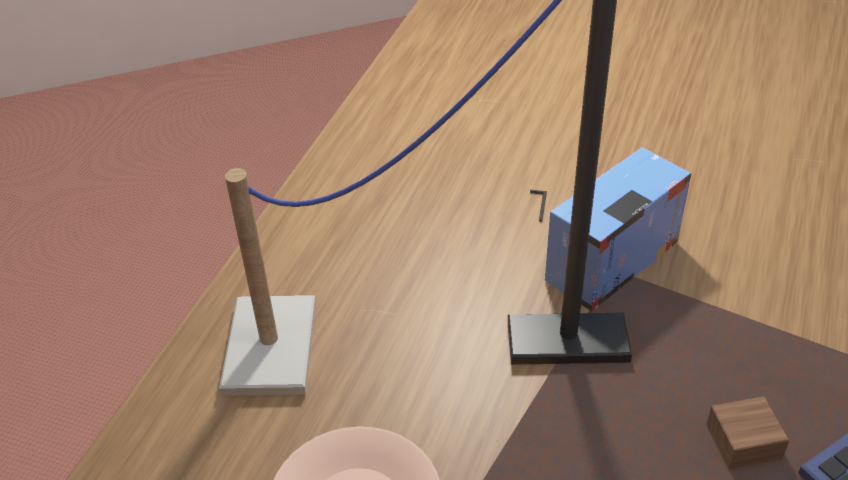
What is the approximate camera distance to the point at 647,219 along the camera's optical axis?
96.4 cm

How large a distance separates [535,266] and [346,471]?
312 mm

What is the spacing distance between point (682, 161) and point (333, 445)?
557 millimetres

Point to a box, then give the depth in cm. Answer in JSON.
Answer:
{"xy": [622, 225], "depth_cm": 93.1}

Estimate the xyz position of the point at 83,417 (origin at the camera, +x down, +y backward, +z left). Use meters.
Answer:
(0.356, -1.965, 0.683)

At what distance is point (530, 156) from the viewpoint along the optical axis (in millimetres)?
1167

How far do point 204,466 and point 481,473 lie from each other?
0.795 feet

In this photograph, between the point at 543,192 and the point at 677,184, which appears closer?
the point at 677,184

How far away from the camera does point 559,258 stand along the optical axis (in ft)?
3.20

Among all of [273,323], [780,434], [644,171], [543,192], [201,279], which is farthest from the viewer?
[201,279]

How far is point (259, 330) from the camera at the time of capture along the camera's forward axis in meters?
0.93

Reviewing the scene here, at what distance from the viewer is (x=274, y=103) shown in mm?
2753

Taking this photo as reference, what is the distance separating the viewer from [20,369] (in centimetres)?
206.2

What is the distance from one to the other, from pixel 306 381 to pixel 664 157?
1.696 ft

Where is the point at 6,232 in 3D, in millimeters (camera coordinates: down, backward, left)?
(-18, -2383, 1016)

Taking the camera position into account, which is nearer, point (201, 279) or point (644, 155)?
point (644, 155)

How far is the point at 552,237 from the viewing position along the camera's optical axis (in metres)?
0.97

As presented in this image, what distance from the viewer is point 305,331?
0.95m
